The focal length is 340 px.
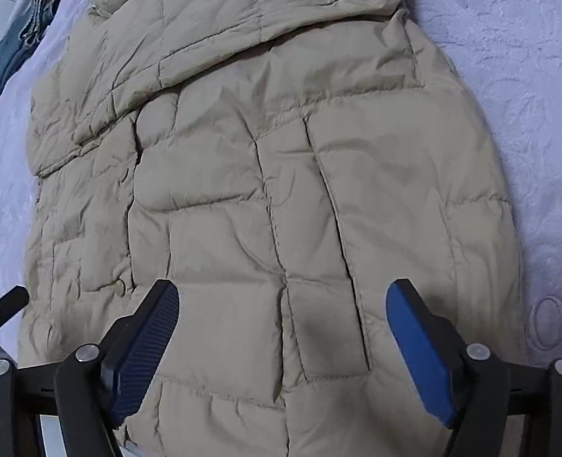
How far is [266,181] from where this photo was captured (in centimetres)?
19.6

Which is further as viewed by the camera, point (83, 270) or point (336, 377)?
point (83, 270)

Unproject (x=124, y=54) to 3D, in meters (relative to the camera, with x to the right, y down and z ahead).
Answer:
(-0.155, -0.167, 0.270)

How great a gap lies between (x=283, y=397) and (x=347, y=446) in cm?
4.5

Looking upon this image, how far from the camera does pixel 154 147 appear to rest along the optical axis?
261 millimetres

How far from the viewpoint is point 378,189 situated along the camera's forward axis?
0.16 metres

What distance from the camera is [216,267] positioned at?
0.20 m

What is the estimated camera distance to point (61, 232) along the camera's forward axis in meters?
0.34

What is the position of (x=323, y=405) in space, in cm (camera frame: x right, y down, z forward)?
(2.2, 9.3, 15.7)

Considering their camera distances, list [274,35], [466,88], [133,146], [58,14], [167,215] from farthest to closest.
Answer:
[58,14]
[133,146]
[167,215]
[274,35]
[466,88]

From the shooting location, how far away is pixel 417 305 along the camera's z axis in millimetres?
94

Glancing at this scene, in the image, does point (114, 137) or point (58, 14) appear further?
point (58, 14)

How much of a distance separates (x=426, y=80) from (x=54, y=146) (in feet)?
1.43

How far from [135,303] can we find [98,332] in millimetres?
64

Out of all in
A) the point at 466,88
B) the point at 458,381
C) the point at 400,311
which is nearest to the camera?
the point at 458,381

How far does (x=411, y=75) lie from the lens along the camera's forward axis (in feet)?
0.51

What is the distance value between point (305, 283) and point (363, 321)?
3.6cm

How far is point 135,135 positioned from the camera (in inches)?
11.19

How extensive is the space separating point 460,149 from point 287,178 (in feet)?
0.31

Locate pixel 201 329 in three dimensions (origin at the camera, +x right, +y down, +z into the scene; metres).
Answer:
(-0.050, 0.065, 0.204)

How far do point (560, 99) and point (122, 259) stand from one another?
0.34 meters

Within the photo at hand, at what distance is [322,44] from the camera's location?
0.17 m

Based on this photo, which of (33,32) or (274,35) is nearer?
(274,35)
